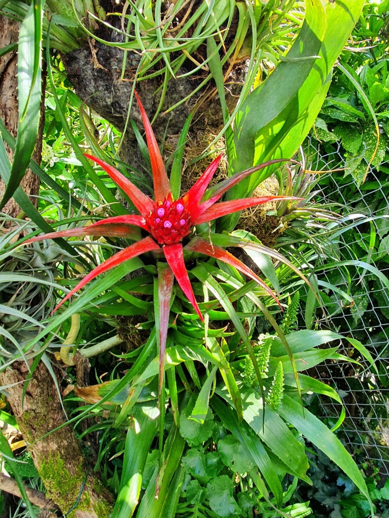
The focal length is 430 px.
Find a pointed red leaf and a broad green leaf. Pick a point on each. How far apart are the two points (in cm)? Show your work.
Pointed red leaf: pixel (164, 312), depth ≈ 41.2 cm
Broad green leaf: pixel (322, 441), depth ≈ 50.9 cm
Gap across the image ≈ 24.2 cm
Depth gap = 50.9 - 41.2 = 9.7 cm
Distance = √(gap across the image² + depth gap²) = √(24.2² + 9.7²) = 26.1 cm
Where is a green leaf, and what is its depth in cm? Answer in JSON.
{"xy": [76, 146], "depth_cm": 47.1}
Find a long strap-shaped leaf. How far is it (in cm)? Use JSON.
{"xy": [231, 314], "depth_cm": 44.3}
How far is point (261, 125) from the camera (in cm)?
46.0
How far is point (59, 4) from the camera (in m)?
0.454
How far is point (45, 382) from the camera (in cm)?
57.8
